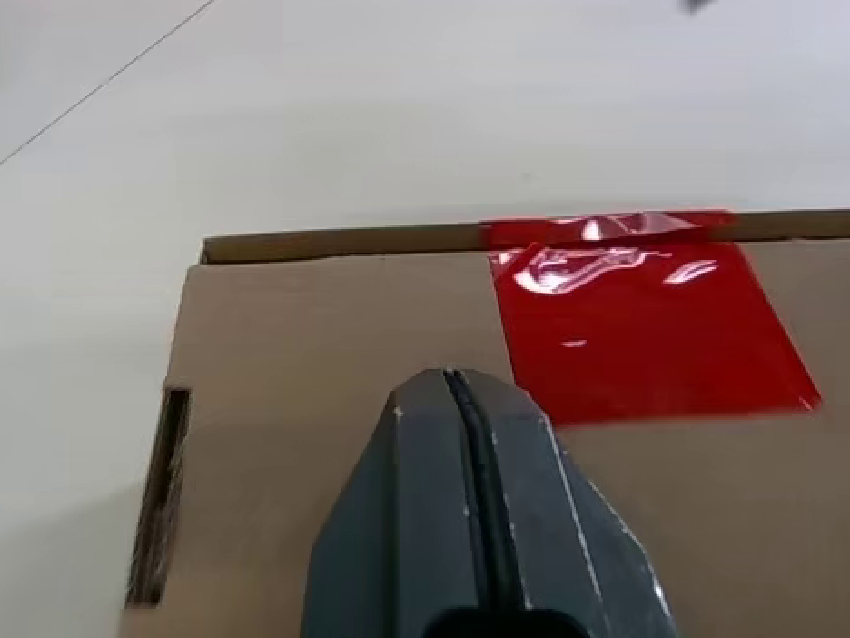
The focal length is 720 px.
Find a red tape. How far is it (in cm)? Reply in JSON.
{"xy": [636, 320], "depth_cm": 11.4}
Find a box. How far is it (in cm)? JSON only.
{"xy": [809, 537], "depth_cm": 9.1}
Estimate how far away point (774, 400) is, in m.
0.105
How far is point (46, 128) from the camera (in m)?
0.284
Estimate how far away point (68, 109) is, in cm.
29.2
